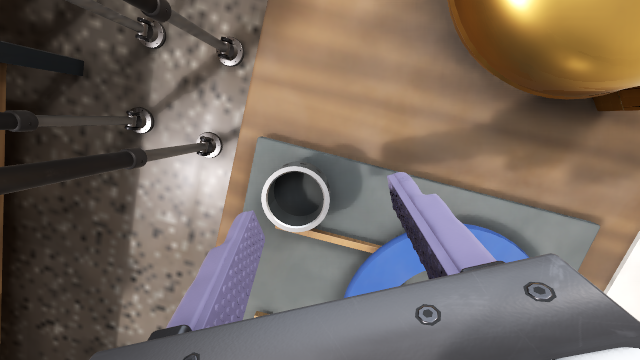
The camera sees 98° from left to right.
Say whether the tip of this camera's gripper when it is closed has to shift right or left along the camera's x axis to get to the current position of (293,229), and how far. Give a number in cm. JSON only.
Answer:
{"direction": "left", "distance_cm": 2.1}

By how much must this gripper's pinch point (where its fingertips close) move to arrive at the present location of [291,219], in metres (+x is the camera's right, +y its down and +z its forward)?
(-0.024, 0.015, 0.066)

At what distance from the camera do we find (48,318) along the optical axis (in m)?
1.271

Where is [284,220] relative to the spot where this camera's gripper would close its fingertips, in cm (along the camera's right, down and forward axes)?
(-2.9, 1.5, 5.9)

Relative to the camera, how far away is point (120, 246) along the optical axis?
117.5cm

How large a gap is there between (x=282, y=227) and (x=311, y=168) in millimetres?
49

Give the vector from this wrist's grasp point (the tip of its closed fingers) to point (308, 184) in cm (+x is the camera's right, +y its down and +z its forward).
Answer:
(-1.1, -1.2, 7.1)

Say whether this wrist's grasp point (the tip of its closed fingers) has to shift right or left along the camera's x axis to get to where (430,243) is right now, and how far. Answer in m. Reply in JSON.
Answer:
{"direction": "right", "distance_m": 0.034}

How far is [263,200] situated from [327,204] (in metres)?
0.047

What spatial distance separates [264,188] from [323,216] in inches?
1.86

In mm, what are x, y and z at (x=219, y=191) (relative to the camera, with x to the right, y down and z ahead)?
(-398, 46, 1101)

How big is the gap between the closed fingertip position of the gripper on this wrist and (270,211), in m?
0.065

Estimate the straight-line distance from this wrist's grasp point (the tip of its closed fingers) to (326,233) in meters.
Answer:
0.079

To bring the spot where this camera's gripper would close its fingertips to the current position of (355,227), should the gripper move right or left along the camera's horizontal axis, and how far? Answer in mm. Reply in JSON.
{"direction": "right", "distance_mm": 27}

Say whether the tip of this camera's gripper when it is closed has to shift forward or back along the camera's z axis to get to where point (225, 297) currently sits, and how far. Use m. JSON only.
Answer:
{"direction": "back", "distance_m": 0.051}

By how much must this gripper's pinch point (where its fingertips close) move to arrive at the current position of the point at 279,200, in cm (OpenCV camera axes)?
(-3.5, 0.1, 7.5)

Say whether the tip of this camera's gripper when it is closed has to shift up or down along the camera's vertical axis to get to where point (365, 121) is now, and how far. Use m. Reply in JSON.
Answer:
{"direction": "up", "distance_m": 0.062}

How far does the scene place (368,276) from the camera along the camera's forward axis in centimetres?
21.7

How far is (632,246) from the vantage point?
0.754 feet

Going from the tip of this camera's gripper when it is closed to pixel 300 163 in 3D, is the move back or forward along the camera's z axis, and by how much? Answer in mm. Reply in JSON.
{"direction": "forward", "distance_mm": 54}
